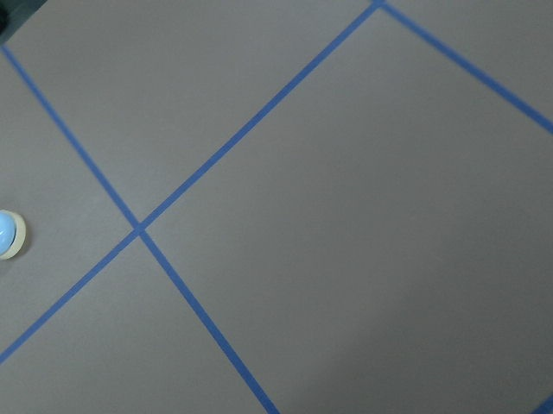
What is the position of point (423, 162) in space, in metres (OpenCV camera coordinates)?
(0.159, -0.050, 0.433)

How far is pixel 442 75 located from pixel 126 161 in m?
0.39

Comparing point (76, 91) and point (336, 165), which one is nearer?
point (336, 165)

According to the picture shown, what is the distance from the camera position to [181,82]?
0.52 m

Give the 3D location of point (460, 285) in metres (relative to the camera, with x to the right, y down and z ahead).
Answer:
(0.186, 0.078, 0.406)

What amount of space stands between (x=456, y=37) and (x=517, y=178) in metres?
0.17

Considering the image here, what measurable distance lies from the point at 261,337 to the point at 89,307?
0.726 ft

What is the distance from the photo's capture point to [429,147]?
1.426ft

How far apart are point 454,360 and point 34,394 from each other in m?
0.48

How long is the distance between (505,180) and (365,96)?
0.569ft

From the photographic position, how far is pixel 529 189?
1.335ft

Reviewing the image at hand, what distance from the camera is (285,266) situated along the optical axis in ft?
1.47

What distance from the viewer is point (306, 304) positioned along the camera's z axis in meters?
0.43

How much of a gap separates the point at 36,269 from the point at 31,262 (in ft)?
0.04

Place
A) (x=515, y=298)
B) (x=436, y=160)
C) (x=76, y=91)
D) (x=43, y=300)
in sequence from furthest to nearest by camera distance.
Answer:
(x=76, y=91)
(x=43, y=300)
(x=436, y=160)
(x=515, y=298)

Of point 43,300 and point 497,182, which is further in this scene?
point 43,300

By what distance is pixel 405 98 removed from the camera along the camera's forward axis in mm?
449

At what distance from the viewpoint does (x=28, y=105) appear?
22.24 inches

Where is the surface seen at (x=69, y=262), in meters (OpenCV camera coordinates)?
(-0.265, 0.069, 0.512)

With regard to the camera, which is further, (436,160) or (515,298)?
(436,160)

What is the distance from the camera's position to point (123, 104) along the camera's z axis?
530 mm

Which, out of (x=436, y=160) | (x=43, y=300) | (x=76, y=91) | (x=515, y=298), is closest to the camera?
(x=515, y=298)

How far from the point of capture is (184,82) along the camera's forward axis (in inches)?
20.23
